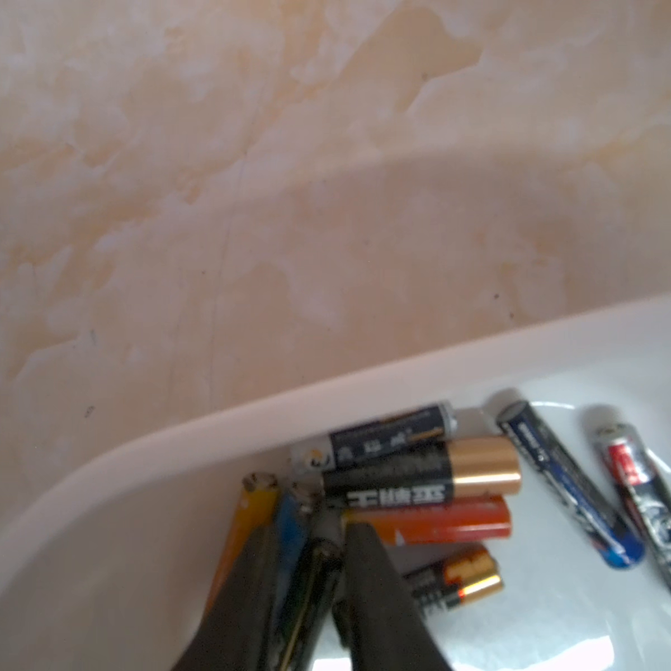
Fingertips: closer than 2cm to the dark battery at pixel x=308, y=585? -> yep
